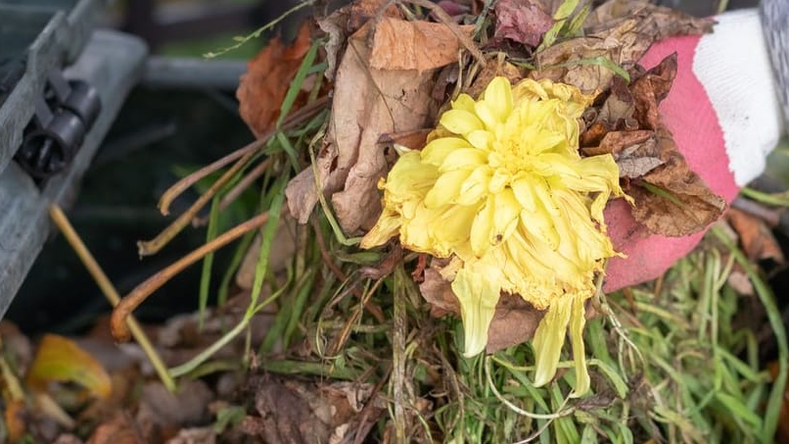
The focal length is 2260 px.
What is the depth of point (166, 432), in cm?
120.6
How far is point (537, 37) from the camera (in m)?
1.01
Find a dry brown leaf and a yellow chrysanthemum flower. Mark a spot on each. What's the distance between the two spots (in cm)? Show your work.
Dry brown leaf: pixel (367, 129), depth ≈ 99.7 cm
Yellow chrysanthemum flower: pixel (510, 210), depth ≈ 94.0 cm
Offset across the image ≈ 7.2 cm
Depth offset = 99.7 - 94.0 = 5.7 cm
Distance = √(offset across the image² + depth offset²) = √(7.2² + 5.7²) = 9.2 cm
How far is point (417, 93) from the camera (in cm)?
99.8
